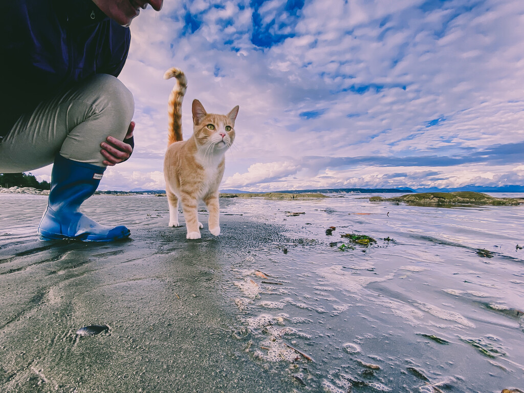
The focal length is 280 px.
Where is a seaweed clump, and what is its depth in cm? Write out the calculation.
Position in the image: (359, 239)
Opposite edges: (340, 235), (376, 242)
Apparent size = sqrt((376 - 340)^2 + (242 - 235)^2) = 37 px
True size ≈ 11.9 cm
Depth = focal length * true size / apparent size = 280 * 11.9 / 37 = 90.1 cm
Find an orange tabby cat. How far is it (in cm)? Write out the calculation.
Position in the image: (195, 158)
Opposite edges: (182, 72), (197, 237)
Apparent size = sqrt((197 - 182)^2 + (237 - 72)^2) = 166 px
True size ≈ 61.0 cm
Depth = focal length * true size / apparent size = 280 * 61.0 / 166 = 102.9 cm
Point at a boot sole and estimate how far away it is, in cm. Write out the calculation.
Position in the image: (80, 237)
Opposite edges: (38, 234), (128, 237)
Apparent size = sqrt((128 - 38)^2 + (237 - 234)^2) = 90 px
True size ≈ 25.3 cm
Depth = focal length * true size / apparent size = 280 * 25.3 / 90 = 78.7 cm
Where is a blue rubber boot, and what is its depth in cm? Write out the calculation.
Position in the image: (70, 201)
Opposite edges: (58, 154), (85, 241)
Apparent size = sqrt((85 - 58)^2 + (241 - 154)^2) = 91 px
True size ≈ 25.6 cm
Depth = focal length * true size / apparent size = 280 * 25.6 / 91 = 78.8 cm
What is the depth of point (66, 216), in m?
0.78
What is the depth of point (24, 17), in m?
0.54
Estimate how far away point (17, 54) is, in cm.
55.1
